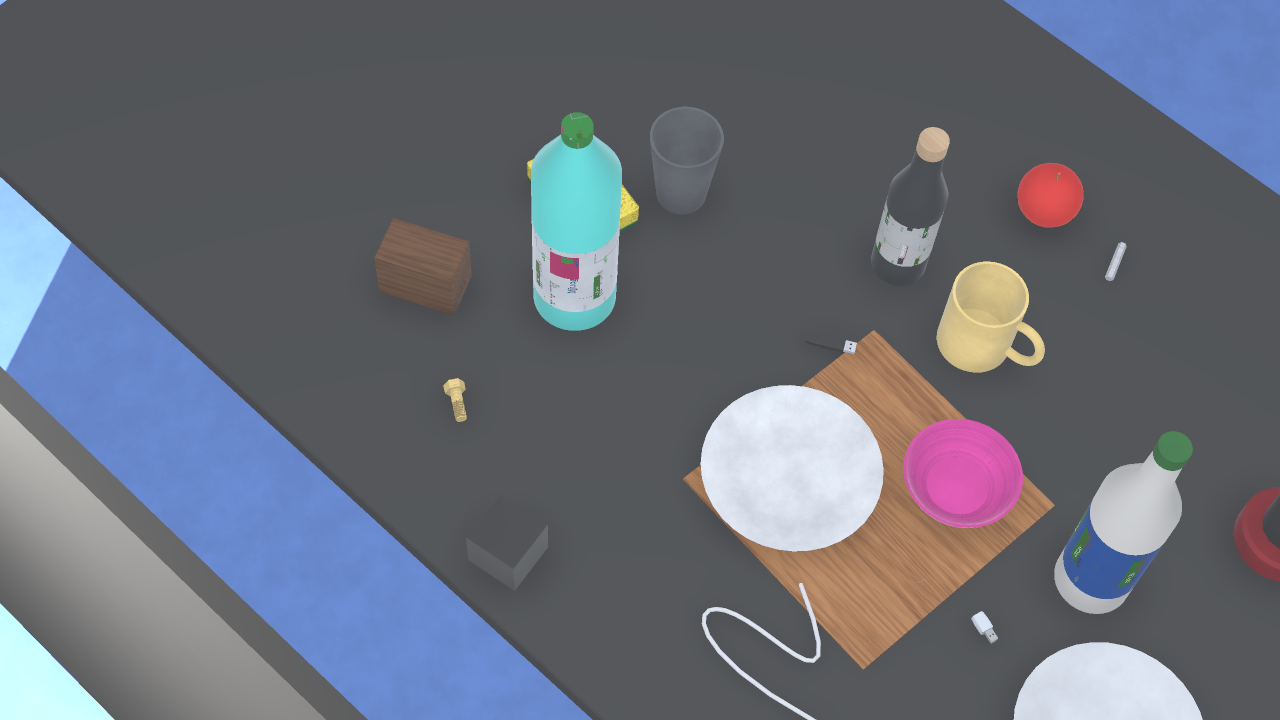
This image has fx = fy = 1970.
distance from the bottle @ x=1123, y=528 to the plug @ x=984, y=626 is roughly 0.7 ft
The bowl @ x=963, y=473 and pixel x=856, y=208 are 1.1 ft apart.
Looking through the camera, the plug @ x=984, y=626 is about 6.3 ft away.
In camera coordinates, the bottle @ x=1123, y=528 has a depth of 5.8 ft.
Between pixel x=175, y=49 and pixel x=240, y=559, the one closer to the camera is pixel x=175, y=49.
